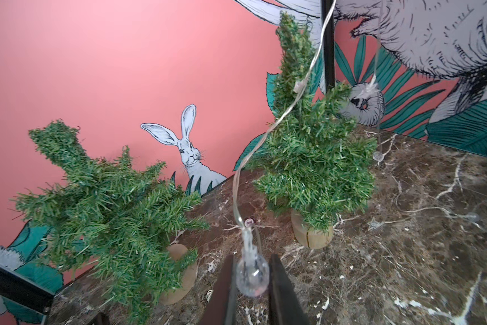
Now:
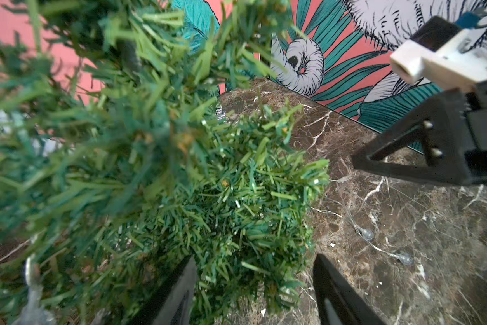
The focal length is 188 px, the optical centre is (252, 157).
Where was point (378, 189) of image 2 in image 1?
[450, 190]
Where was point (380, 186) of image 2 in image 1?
[452, 188]
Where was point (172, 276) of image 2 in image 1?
moved
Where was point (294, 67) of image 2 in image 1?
[356, 105]
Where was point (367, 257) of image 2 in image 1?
[442, 238]
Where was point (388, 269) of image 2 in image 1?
[464, 248]
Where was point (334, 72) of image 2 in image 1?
[395, 103]
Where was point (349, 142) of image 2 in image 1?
[417, 156]
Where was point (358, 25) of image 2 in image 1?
[408, 67]
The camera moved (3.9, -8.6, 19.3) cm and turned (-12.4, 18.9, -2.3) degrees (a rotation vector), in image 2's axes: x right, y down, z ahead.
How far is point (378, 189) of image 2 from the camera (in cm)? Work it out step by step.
Match in image 1: (450, 190)
Lens distortion: small
Without the rotation = (450, 190) rotated by (12.4, -18.9, 2.3) degrees = (348, 151)
Shift in y = 151 − 189 = -38 px
Pixels from centre = 151 − 157 = -6 px
Depth = (focal length × move down − pixels from centre × move ahead) / shift = (188 × (-8.6) − (-6) × 19.3) / (-38) = (-1616.8 − (-115.8)) / (-38) = -1501 / (-38) = 39.5 cm
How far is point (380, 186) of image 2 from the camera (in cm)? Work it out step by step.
Match in image 1: (452, 188)
Lens distortion: small
Without the rotation = (452, 188) rotated by (12.4, -18.9, 2.3) degrees = (350, 149)
Shift in y = 149 − 186 = -37 px
Pixels from centre = 149 − 157 = -8 px
Depth = (focal length × move down − pixels from centre × move ahead) / shift = (188 × (-8.6) − (-8) × 19.3) / (-37) = (-1616.8 − (-154.4)) / (-37) = -1462.4 / (-37) = 39.5 cm
